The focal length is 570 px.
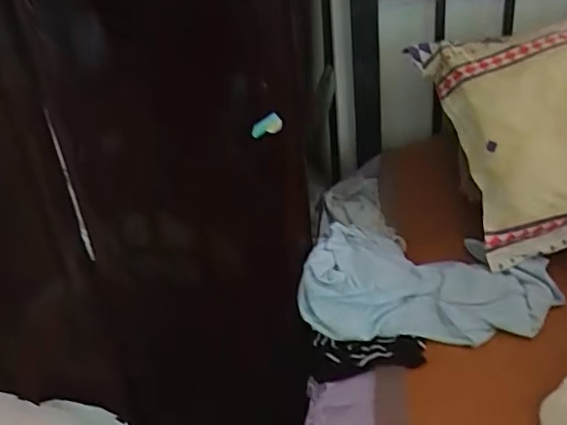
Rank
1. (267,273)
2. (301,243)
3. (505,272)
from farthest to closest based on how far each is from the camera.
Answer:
(267,273) > (301,243) > (505,272)

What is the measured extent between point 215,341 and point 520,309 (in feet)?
2.210

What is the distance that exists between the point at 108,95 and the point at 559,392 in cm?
97.0

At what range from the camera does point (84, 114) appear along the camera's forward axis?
1.251 meters

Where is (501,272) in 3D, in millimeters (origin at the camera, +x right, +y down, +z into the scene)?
(332, 92, 866)

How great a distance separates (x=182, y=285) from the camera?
49.00 inches

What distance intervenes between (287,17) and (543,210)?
1.747 feet

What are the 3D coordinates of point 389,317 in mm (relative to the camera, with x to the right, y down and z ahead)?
(150, 148, 805)

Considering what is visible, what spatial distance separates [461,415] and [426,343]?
107 mm

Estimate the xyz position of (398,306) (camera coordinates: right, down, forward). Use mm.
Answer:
(164, 134, 811)

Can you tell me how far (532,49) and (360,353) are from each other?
1.992ft

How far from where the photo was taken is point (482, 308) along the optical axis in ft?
2.652

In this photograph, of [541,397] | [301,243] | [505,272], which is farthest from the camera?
[301,243]

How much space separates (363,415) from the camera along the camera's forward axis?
2.328 ft

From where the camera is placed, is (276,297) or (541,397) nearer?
(541,397)

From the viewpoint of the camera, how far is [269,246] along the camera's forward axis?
105.2cm

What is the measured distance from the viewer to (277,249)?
1.034 m

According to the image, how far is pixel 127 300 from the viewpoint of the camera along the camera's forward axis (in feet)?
4.365

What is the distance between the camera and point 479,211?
117.2 centimetres

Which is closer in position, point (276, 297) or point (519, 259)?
point (519, 259)

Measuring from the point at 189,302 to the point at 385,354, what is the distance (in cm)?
60.0

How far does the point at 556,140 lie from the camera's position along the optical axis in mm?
902

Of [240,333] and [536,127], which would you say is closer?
[536,127]
